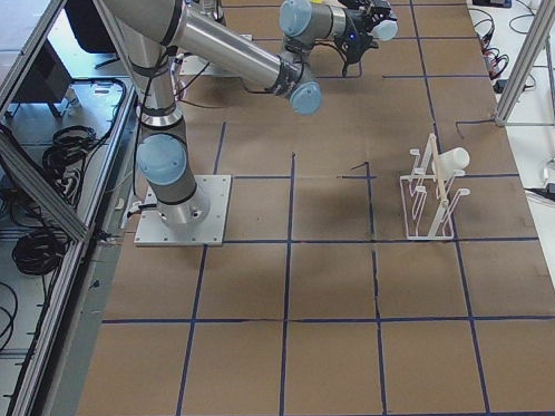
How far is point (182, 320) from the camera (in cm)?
106.2
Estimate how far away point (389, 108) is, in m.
1.45
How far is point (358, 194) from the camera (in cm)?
126.3
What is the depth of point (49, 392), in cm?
177.0
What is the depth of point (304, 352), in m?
1.02
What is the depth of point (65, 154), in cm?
219.1
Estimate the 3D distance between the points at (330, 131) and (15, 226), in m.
1.65
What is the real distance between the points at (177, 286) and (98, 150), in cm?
158.7
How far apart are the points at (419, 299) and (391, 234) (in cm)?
21.3
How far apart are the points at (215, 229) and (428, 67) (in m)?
1.02
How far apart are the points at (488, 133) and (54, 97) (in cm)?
229.6
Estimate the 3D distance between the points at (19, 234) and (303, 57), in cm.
174.4
